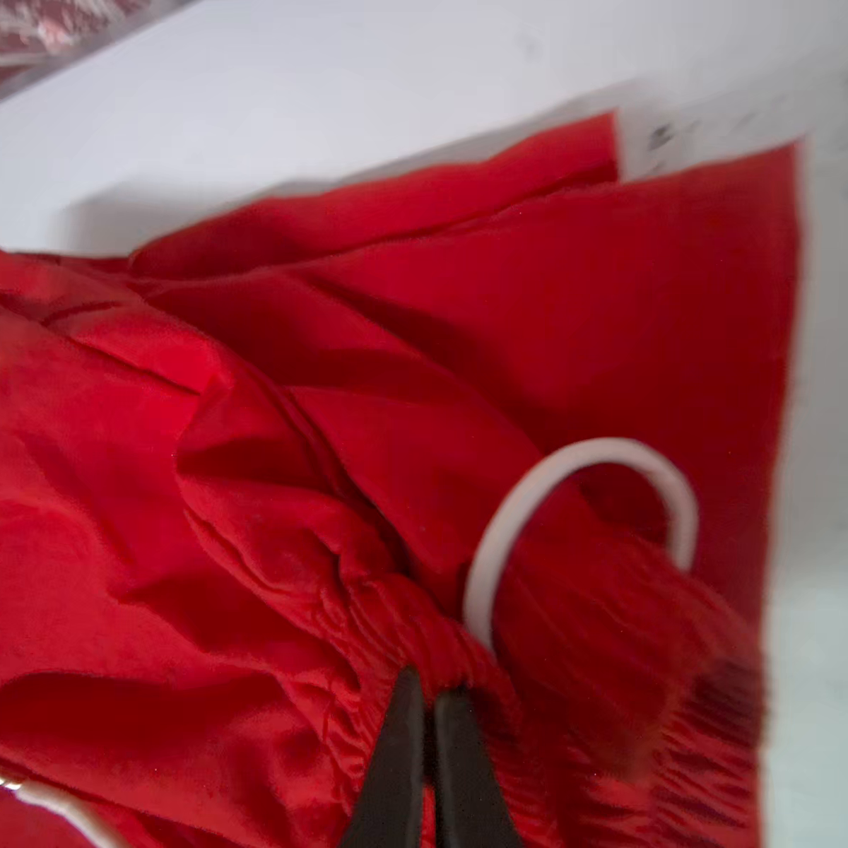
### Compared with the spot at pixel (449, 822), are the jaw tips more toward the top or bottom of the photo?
Top

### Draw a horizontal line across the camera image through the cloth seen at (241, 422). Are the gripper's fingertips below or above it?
Below

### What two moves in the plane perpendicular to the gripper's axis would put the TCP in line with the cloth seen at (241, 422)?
51 millimeters to the left, 27 millimeters up

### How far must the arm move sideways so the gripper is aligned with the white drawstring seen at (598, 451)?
44 millimeters to the right

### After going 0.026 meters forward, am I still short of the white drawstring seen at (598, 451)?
Yes

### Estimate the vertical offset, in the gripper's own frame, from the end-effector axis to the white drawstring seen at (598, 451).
27 millimeters up

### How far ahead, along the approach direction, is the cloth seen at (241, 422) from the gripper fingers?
56 millimeters

